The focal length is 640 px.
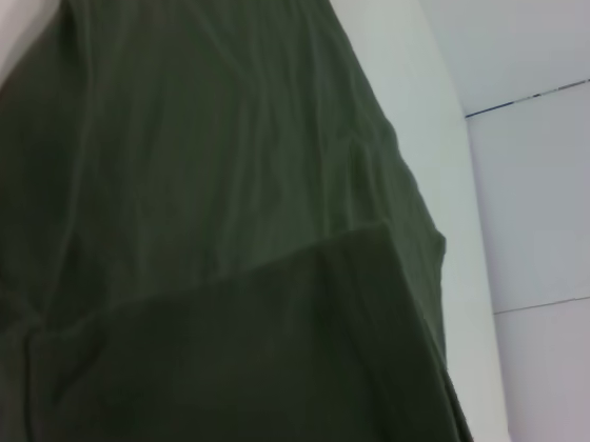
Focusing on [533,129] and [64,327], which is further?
[533,129]

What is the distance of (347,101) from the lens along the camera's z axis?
484 mm

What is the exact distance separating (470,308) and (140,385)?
2.139ft

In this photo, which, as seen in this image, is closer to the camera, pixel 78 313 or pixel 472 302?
pixel 78 313

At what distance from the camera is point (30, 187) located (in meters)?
0.186

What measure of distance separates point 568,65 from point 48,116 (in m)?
0.992

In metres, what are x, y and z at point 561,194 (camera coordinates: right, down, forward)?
(0.408, -0.041, 0.991)

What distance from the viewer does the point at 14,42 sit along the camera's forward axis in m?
0.201

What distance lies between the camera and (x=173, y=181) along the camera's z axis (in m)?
0.255

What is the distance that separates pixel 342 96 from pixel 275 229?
0.602 feet

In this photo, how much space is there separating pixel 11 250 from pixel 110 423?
56 millimetres

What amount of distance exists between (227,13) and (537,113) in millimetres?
845

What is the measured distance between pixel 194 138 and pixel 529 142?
2.909 ft

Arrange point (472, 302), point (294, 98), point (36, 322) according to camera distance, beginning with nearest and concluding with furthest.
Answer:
point (36, 322) < point (294, 98) < point (472, 302)

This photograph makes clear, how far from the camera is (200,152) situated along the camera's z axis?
28.2 cm

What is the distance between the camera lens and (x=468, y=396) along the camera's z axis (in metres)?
0.666

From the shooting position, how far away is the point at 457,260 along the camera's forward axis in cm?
78.8

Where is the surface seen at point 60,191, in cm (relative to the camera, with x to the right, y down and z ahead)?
(-7.0, -0.9, 19.5)

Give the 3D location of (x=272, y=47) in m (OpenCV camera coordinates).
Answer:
(-0.014, -0.105, 0.391)

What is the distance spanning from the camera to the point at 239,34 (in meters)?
0.352

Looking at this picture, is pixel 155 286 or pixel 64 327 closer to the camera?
pixel 64 327

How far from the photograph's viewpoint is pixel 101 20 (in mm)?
231

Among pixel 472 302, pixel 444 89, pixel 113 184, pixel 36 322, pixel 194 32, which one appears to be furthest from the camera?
pixel 444 89
